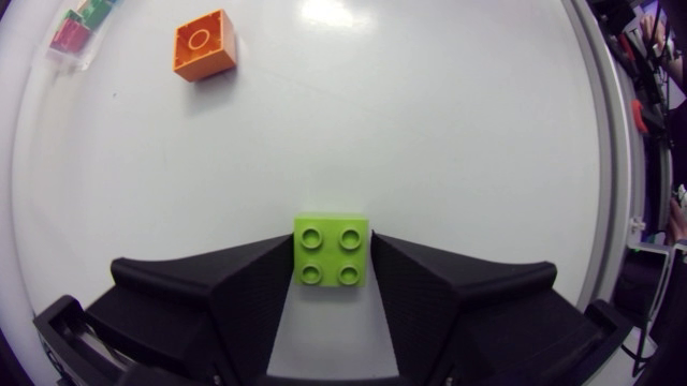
In image coordinates where x increases rightward, what sign, positive or negative, does the horizontal displacement from the lime brick at pixel (330, 234) to the larger orange brick at pixel (204, 39) have?
Answer:
negative
If the aim is to nudge the lime brick at pixel (330, 234) so it ends up nearer the larger orange brick at pixel (204, 39), should the gripper contact the lime brick at pixel (330, 234) on its right or left side from the camera's perspective?
Answer:
right
Scrolling through this picture from its lower end, which of the lime brick at pixel (330, 234) or the larger orange brick at pixel (204, 39) do you come across first?
Answer:
the lime brick
